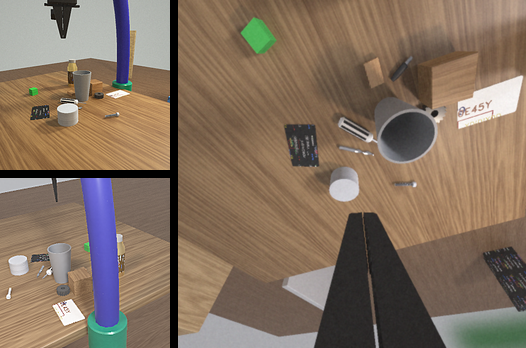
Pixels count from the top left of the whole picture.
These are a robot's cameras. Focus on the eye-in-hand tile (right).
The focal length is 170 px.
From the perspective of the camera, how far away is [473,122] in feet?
0.976

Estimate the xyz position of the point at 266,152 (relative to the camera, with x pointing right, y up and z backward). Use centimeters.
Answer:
(-16.4, 4.0, -31.6)

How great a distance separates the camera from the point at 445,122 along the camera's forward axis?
0.973 ft

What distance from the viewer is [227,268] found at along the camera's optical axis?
1.036 metres

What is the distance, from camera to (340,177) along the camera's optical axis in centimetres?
31.4

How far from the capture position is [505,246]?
2.012 metres

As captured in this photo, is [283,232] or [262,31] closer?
[262,31]

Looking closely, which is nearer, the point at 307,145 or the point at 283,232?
the point at 307,145

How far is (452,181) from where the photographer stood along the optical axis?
0.372 metres

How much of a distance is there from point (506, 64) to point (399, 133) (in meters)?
0.170

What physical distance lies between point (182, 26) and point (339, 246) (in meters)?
0.534

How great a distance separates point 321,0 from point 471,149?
0.328 m

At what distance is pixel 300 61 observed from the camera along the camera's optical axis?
0.773 feet

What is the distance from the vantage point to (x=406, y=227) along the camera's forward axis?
0.462 m

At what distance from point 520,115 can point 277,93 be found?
1.280 ft

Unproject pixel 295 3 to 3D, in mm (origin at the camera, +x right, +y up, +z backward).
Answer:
(-70, 204, -202)
